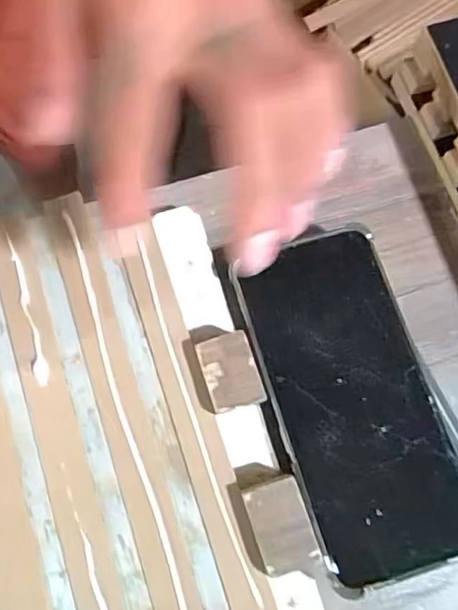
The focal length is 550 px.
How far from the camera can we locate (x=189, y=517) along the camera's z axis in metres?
0.26

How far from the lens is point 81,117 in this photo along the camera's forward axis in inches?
7.80

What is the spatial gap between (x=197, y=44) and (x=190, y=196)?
51 millimetres

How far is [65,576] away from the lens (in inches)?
9.78

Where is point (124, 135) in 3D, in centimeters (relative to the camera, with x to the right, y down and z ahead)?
(-3.8, -6.1, 19.4)

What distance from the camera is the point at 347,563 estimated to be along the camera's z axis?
25.2 centimetres

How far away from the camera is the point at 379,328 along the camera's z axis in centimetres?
28.1

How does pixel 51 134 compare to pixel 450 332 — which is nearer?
pixel 51 134

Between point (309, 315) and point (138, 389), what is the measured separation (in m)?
0.09

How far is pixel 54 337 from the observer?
0.894 ft

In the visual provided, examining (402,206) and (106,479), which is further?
(402,206)

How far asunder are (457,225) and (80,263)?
0.22m

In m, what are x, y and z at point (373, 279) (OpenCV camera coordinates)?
(0.074, -0.013, 0.287)

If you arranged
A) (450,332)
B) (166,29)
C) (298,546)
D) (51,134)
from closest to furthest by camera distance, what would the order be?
1. (166,29)
2. (51,134)
3. (298,546)
4. (450,332)

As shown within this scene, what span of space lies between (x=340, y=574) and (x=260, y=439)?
68mm

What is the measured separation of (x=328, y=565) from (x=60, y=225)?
0.686 ft

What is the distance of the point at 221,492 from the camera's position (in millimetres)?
260

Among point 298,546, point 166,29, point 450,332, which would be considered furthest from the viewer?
point 450,332

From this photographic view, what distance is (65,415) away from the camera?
26.5cm

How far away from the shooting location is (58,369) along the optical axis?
0.27 metres

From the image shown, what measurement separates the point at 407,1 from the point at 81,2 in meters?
0.78

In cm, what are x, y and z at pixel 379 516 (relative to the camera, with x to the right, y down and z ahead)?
(6.8, 9.6, 25.6)

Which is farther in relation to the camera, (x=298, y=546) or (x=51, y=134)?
(x=298, y=546)
